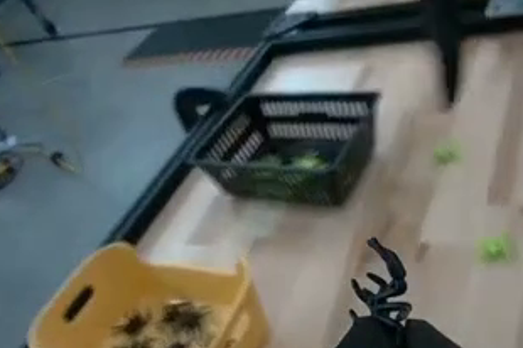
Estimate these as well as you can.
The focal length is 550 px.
Tell me how wide the black basket at column 291, row 146 is. ~16.3 centimetres
Estimate the real-world distance between the black basket at column 291, row 146 and the orange tray at column 150, row 340. ~24.3 centimetres
Work out whether the black basket at column 291, row 146 or the orange tray at column 150, row 340 is the more distant one. the black basket
